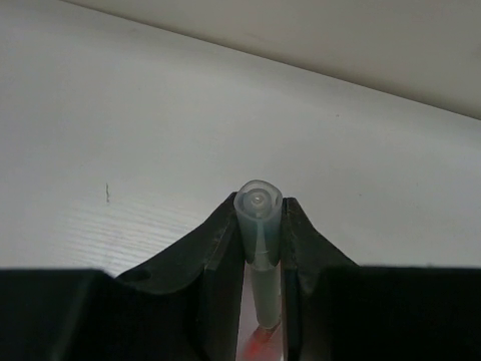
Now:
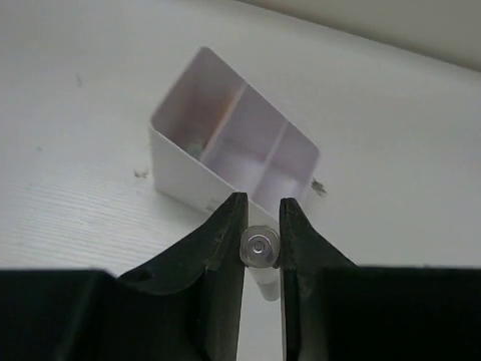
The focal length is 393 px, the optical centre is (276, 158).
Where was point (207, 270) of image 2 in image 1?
on the gripper
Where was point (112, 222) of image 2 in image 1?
out of view
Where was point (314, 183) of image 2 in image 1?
hidden
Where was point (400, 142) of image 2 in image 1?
out of view
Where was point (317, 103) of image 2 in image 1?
[421, 223]
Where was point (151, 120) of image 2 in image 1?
hidden
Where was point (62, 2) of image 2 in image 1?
[98, 81]
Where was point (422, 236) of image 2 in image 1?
out of view
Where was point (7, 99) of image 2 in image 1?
[14, 222]
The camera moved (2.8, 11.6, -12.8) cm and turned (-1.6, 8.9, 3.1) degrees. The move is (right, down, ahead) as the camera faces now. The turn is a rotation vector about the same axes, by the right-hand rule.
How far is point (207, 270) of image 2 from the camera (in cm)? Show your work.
Same point in image 1: it moves with the camera, so can't triangulate
Depth by eye ≈ 7.8 cm
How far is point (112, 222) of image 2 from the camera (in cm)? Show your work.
Same point in image 1: out of view, so can't triangulate
Depth by eye ≈ 38.2 cm
